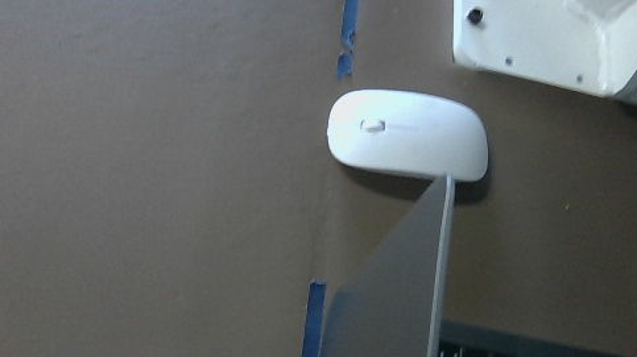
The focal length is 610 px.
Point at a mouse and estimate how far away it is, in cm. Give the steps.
Location: (405, 133)
Edge pixels: (329, 123), (487, 143)
Apparent span = sqrt((487 - 329)^2 + (143 - 123)^2) = 159 px
Real span ≈ 10.9 cm
Depth = focal length * real span / apparent span = 610 * 10.9 / 159 = 41.8 cm
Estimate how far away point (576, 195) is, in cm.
44.1
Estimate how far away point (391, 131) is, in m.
0.393
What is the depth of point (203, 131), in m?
0.384
